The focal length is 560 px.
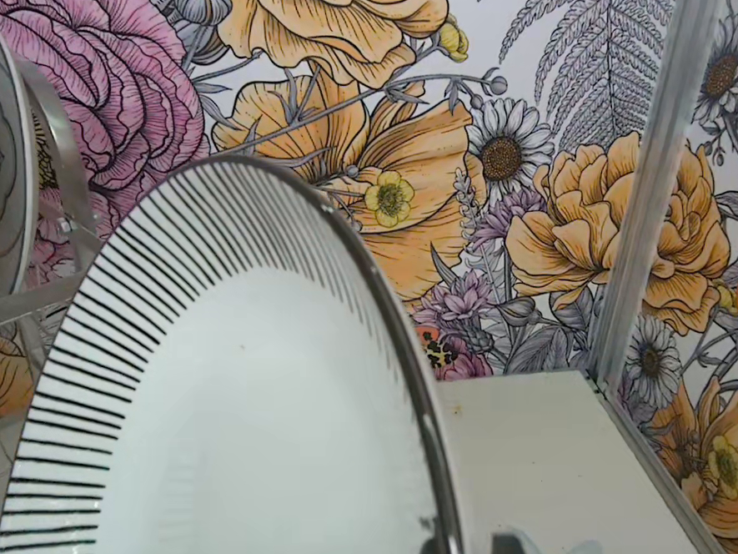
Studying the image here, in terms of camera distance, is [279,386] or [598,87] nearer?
[279,386]

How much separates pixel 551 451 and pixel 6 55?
2.178 feet

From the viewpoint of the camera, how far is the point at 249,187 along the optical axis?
0.16m

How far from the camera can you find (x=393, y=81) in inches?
23.97

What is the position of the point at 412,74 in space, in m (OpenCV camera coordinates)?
(0.051, -0.208, 0.608)

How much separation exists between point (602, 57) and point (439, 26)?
205 millimetres

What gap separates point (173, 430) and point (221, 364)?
2.8cm

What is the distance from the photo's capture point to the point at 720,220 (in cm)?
58.5

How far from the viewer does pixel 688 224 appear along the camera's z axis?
636 mm

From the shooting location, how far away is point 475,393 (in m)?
0.82

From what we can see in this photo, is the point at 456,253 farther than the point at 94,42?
Yes

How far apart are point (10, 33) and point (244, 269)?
516 millimetres

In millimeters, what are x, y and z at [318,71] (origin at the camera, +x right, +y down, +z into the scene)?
(-48, -202, 597)

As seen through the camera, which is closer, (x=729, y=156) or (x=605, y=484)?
(x=729, y=156)

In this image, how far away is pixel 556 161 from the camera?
67.6cm

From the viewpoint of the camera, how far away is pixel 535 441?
734mm

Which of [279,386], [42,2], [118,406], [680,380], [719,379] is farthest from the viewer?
[680,380]

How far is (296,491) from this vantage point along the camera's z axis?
0.16m

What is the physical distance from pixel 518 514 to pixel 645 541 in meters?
0.14

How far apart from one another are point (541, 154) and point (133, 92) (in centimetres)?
44.8

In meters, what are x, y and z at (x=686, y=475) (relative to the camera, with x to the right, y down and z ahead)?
(0.407, 0.238, 0.667)

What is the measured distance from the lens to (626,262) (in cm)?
73.9

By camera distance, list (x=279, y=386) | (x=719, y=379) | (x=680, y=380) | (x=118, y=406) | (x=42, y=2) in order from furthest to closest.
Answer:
(x=680, y=380)
(x=719, y=379)
(x=42, y=2)
(x=118, y=406)
(x=279, y=386)
